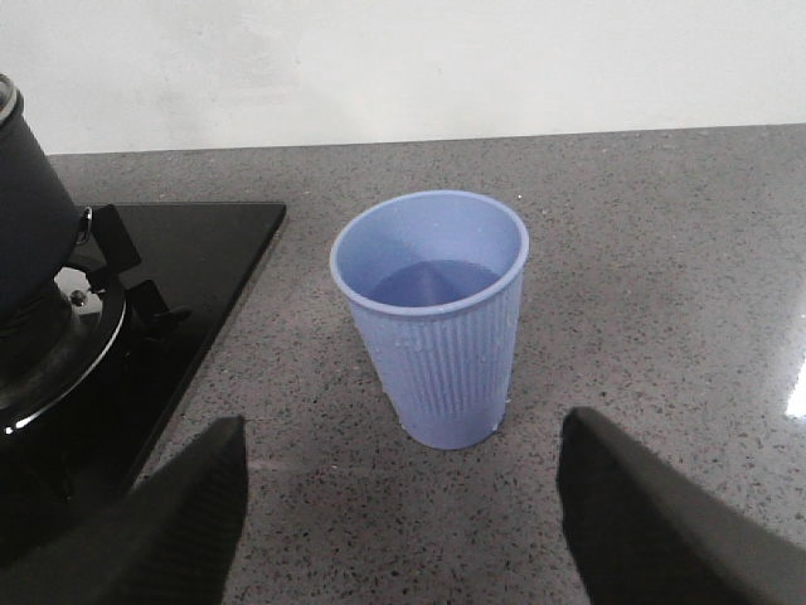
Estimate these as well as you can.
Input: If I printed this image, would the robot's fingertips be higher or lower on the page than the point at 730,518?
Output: The robot's fingertips are higher in the image.
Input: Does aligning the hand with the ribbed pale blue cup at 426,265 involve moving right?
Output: Yes.
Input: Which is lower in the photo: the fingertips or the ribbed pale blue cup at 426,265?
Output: In the photo, the fingertips appear lower than the ribbed pale blue cup at 426,265.
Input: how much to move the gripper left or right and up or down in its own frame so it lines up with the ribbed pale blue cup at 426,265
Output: Move 1.1 cm right and 2.4 cm down.
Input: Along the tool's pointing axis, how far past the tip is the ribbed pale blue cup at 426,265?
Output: It's 18.9 cm.
